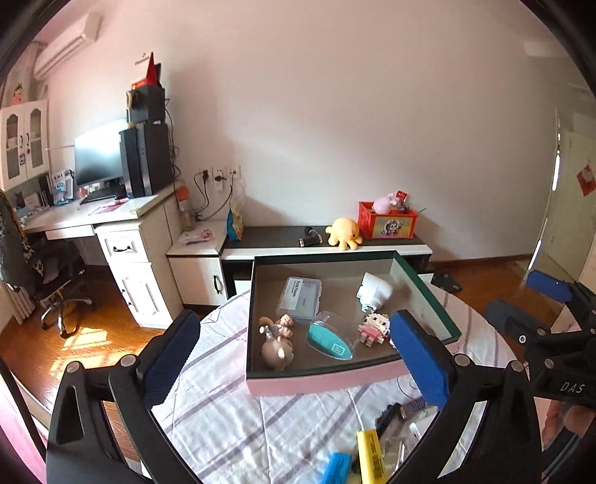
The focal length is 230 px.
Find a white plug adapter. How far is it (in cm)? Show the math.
Pixel: (374, 291)
Opposite edges: (366, 313), (380, 278)
Apparent size = sqrt((380 - 366)^2 + (313 - 278)^2) = 38 px
Physical size ≈ 6.0 cm
Depth = focal length * physical size / apparent size = 230 * 6.0 / 38 = 36.3 cm
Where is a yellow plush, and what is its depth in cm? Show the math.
Pixel: (343, 233)
Opposite edges: (327, 234), (360, 234)
Apparent size = 360 - 327 = 33 px
Physical size ≈ 17.7 cm
Depth = focal length * physical size / apparent size = 230 * 17.7 / 33 = 123.4 cm
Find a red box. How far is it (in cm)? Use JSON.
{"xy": [387, 223], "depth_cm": 125.7}
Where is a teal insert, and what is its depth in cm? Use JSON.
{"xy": [330, 337], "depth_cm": 26.7}
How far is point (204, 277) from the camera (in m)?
1.141
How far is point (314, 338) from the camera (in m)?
0.285
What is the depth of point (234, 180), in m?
1.303
